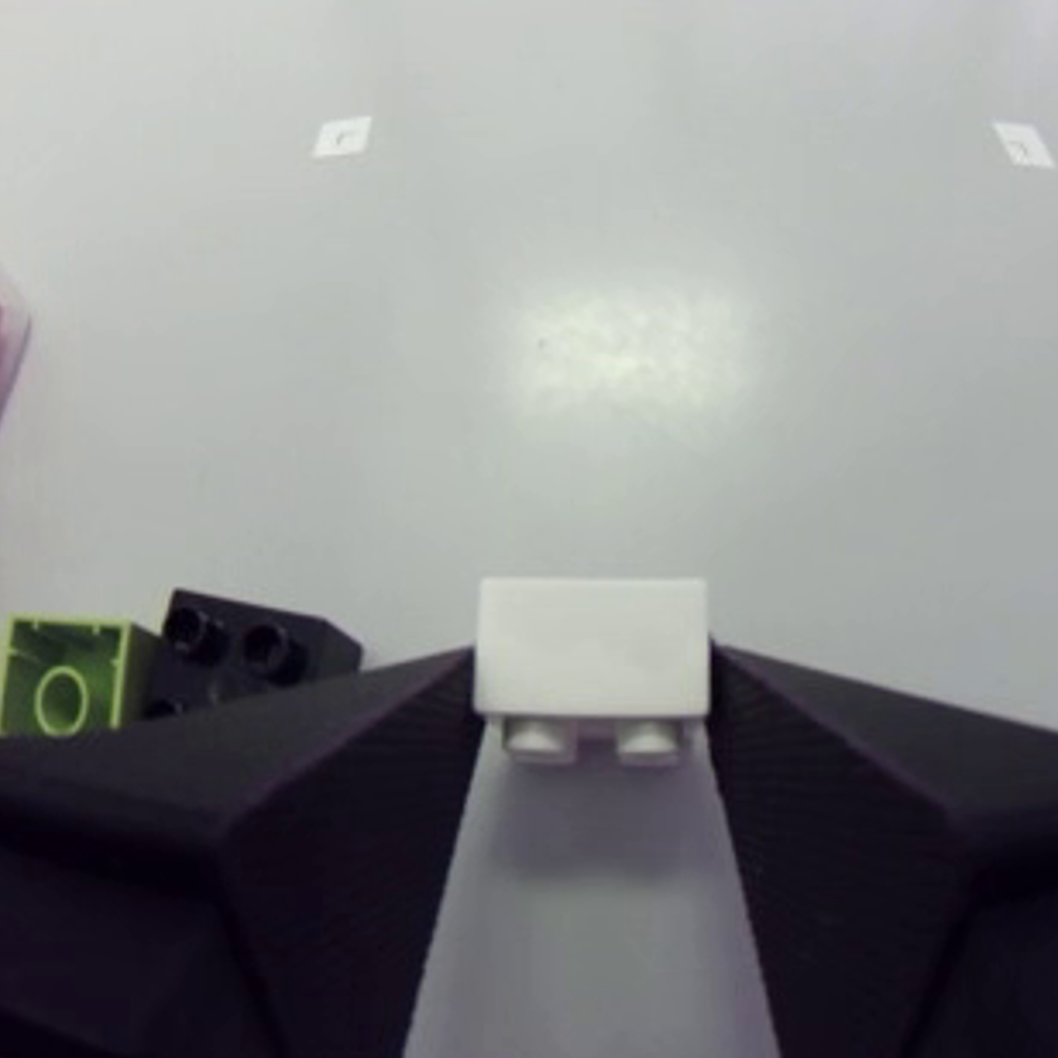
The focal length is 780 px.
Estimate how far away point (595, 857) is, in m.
0.12
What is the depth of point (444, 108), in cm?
20.2
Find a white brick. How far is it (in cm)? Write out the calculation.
Location: (595, 633)
Edge pixels: (592, 582), (592, 736)
Apparent size = 736 - 582 = 154 px
Physical size ≈ 2.1 cm
Depth = focal length · physical size / apparent size = 780 · 2.1 / 154 = 10.6 cm
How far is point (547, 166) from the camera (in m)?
0.19
